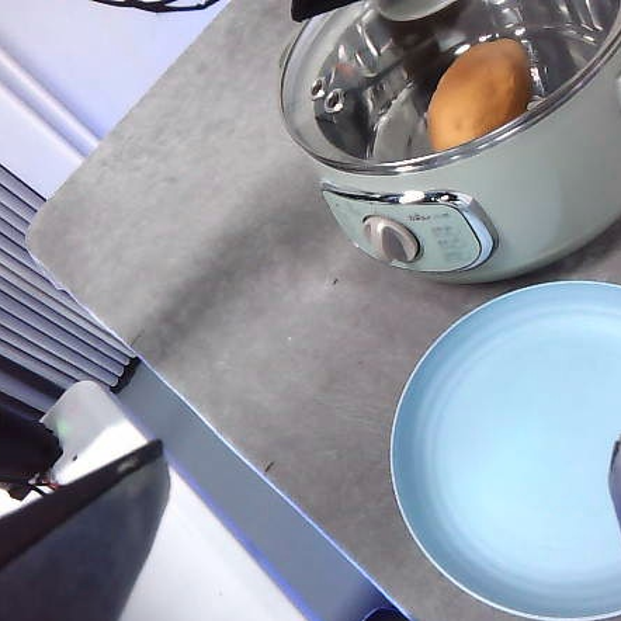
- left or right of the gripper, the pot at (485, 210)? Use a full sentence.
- The pot is positioned to the gripper's right.
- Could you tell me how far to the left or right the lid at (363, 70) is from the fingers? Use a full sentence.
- For the fingers to line up with the lid at (363, 70), the hand should shift 2.0 centimetres to the left.
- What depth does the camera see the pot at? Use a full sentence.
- In camera coordinates, the pot has a depth of 36.7 centimetres.
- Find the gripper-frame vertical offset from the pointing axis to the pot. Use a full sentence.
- To line the gripper up with the pot in its own frame, it must move 0.7 centimetres up.
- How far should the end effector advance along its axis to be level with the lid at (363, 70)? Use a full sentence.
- Only counting the approach direction, the lid at (363, 70) is forward of the fingertip plane by 38.5 centimetres.
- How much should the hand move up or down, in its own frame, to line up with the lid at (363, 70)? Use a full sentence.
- In the tool frame, the up-or-down offset from the tool line to the lid at (363, 70) is 8.5 centimetres up.
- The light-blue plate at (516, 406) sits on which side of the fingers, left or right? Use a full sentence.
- Aligning the TCP with the light-blue plate requires a shift to the right.
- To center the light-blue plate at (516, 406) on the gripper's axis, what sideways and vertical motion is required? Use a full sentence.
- Aligning the claw with the light-blue plate at (516, 406) in the end effector's frame takes 7.9 centimetres to the right and 11.4 centimetres down.
